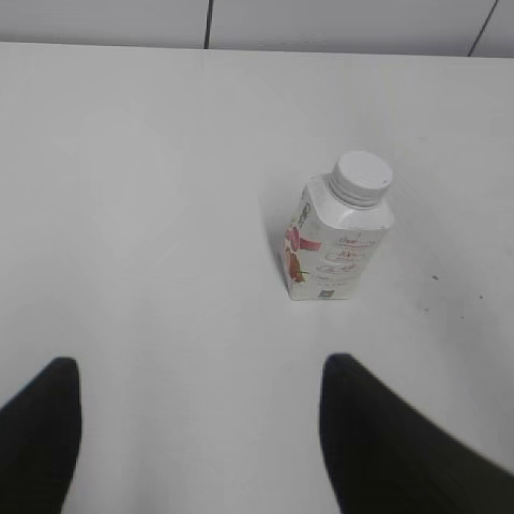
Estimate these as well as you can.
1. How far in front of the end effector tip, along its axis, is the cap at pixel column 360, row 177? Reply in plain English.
The cap at pixel column 360, row 177 lies ahead of the gripper tips, along the gripper axis, by 22.6cm.
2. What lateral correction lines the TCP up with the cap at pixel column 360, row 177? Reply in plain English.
Lining my fingers up with the cap at pixel column 360, row 177 takes a sideways move of 10.3cm to the right.
